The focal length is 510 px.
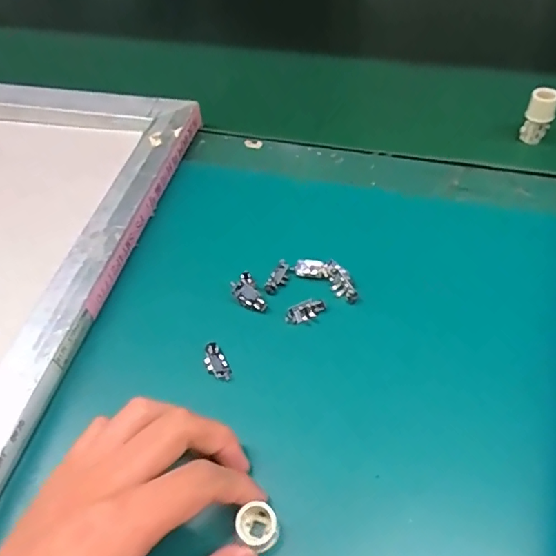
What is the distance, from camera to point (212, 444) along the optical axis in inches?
9.87

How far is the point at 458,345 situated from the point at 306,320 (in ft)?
0.328

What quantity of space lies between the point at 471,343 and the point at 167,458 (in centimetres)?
20.4

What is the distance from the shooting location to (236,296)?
330 millimetres

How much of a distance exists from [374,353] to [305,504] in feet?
0.326

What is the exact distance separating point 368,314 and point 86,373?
18.1 cm

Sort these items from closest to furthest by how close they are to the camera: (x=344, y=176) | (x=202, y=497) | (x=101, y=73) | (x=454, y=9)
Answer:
(x=202, y=497) → (x=344, y=176) → (x=101, y=73) → (x=454, y=9)

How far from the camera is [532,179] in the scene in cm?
38.7

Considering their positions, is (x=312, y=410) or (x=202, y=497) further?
(x=312, y=410)

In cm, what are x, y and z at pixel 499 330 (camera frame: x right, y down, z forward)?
(14.5, 3.4, 33.4)

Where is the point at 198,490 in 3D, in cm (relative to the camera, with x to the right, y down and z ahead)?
(-3.4, 9.1, 21.9)

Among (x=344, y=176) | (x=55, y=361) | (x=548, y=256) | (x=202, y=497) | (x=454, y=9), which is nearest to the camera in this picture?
(x=202, y=497)

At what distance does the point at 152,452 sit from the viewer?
0.751ft

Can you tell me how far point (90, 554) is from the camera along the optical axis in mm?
193

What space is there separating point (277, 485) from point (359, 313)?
0.380ft

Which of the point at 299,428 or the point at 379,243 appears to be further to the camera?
the point at 379,243

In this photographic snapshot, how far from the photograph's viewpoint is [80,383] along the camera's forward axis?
0.314 m

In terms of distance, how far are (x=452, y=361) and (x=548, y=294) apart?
8.2 cm

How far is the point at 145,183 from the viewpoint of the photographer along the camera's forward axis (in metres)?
0.380

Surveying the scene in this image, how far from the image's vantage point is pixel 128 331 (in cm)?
33.2

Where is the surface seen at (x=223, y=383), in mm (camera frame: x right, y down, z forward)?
(-32, 62, 303)

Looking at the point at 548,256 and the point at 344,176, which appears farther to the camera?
the point at 344,176

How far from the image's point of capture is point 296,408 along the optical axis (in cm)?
31.3
